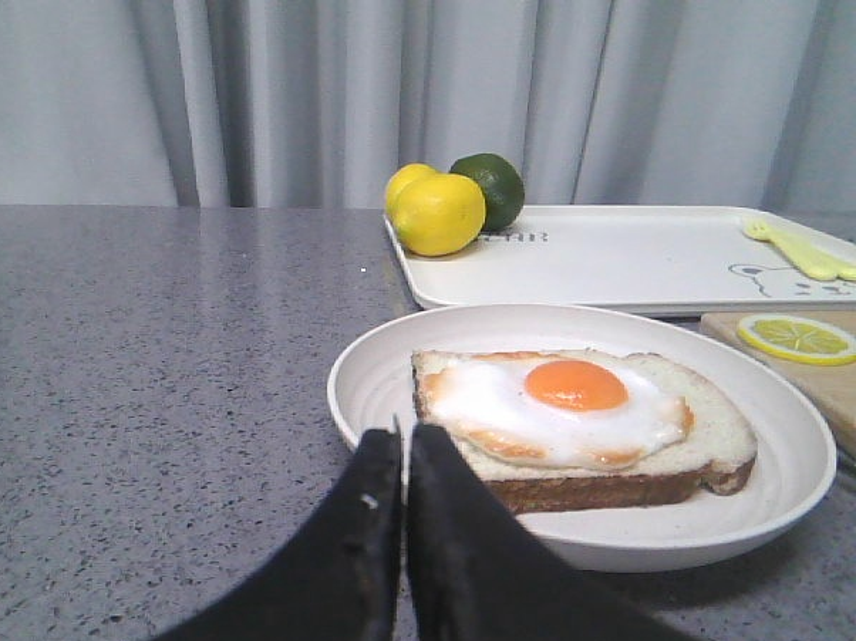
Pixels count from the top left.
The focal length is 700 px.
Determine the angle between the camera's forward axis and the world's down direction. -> 67°
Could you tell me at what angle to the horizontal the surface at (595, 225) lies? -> 3°
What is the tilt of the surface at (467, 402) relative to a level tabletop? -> 8°
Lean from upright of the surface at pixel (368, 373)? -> 39°
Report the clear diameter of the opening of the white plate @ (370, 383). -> 7.6 inches
